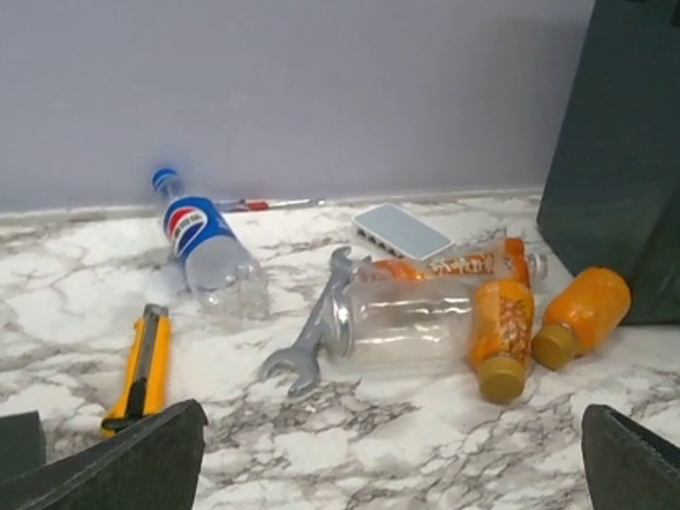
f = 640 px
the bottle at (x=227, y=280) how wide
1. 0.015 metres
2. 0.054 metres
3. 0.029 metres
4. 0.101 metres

2

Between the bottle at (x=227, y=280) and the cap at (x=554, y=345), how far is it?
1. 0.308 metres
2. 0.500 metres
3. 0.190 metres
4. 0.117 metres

1

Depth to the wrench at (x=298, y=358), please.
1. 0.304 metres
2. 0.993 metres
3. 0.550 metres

3

